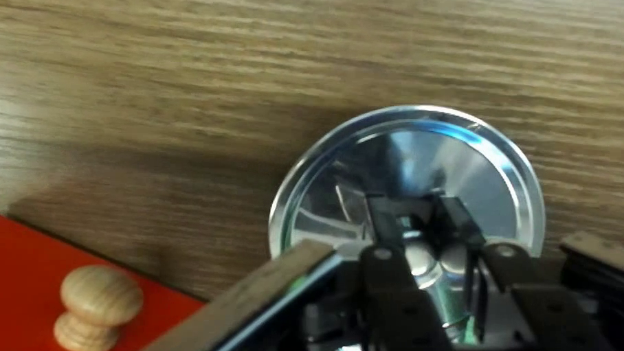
What's the distance from my viewpoint to pixel column 110, row 93? Answer: 18.9 cm
Give me the depth of pixel column 38, row 339. Answer: 15.2 cm
Determine the distance from pixel column 38, row 339 to pixel column 310, row 124. Answer: 11.1 cm
